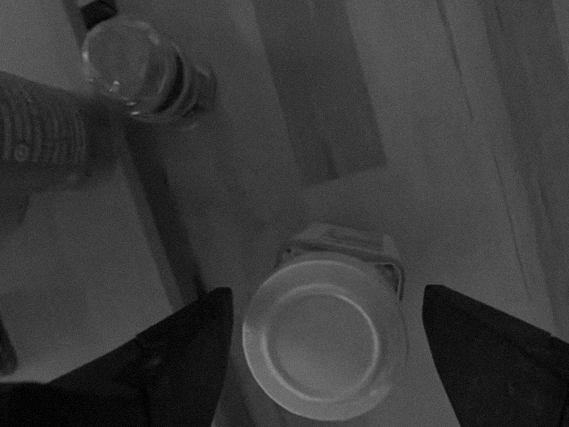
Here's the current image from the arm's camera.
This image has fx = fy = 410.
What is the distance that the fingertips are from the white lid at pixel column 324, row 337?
0.4 in
